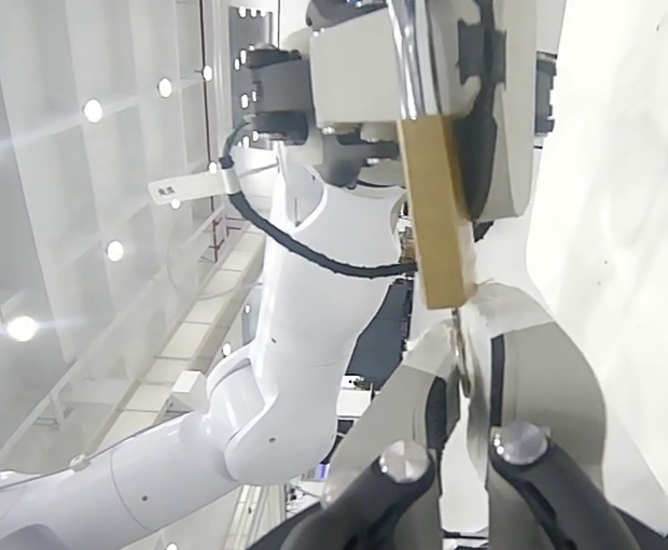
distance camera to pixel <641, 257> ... 295 millimeters
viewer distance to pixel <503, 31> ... 92 millimeters
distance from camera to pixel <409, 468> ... 80 millimeters
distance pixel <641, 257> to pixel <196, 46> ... 6702 millimeters
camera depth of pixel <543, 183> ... 488 millimeters
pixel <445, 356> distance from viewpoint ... 107 millimeters
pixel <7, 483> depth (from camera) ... 494 millimeters
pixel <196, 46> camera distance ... 6267 millimeters
